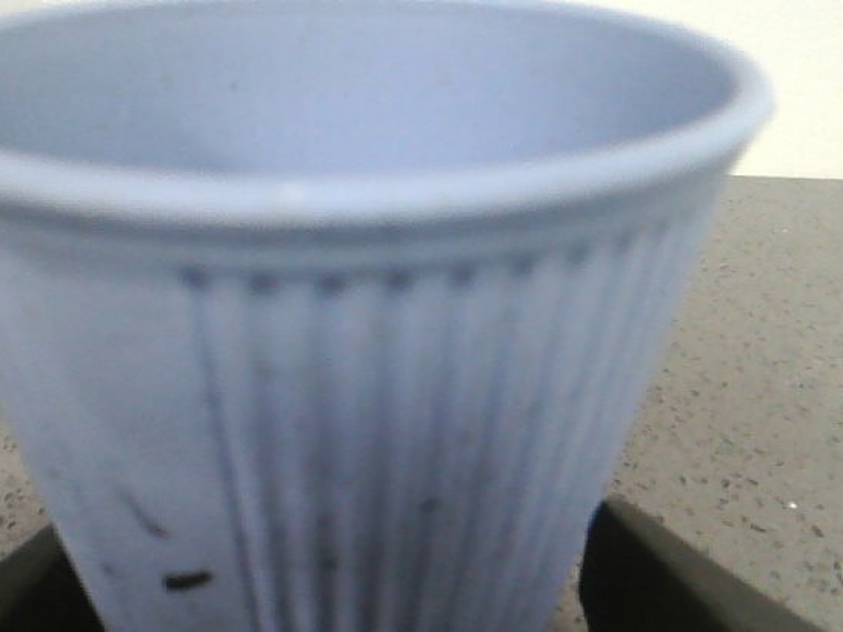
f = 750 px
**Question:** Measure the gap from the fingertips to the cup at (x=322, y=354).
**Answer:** Looks like 2.8 inches.

